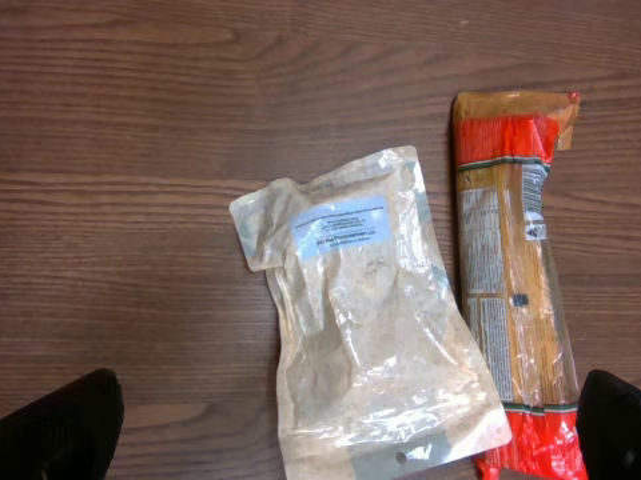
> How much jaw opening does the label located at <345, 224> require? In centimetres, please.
~3.1 centimetres.
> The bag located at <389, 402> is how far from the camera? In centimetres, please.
~29.7 centimetres.
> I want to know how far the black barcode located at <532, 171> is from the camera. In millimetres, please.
~309 millimetres.
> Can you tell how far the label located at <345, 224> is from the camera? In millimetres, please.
~307 millimetres.
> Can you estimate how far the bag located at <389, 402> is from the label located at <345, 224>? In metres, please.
~0.126 metres.
